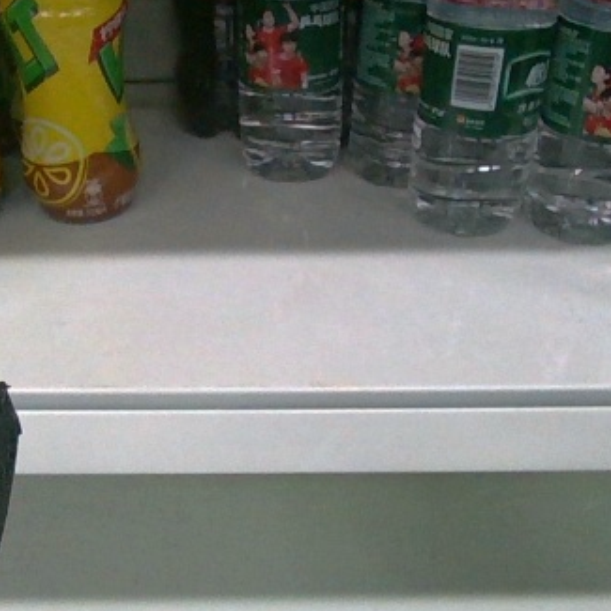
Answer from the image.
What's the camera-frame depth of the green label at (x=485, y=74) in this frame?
370 mm
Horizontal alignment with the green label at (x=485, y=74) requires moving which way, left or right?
Right
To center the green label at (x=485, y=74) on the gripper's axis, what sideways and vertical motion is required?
108 mm to the right; 42 mm down
